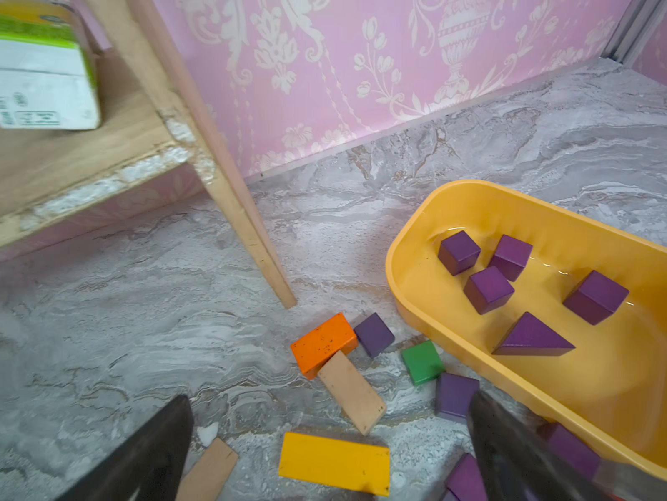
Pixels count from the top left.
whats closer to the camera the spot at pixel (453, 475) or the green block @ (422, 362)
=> spot at pixel (453, 475)
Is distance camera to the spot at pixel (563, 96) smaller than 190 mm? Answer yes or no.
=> No.
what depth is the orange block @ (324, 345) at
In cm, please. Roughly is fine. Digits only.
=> 27
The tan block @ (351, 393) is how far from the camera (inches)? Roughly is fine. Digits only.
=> 10
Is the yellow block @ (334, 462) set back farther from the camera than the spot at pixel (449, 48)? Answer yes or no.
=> No.
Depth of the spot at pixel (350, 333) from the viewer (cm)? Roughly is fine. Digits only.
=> 27
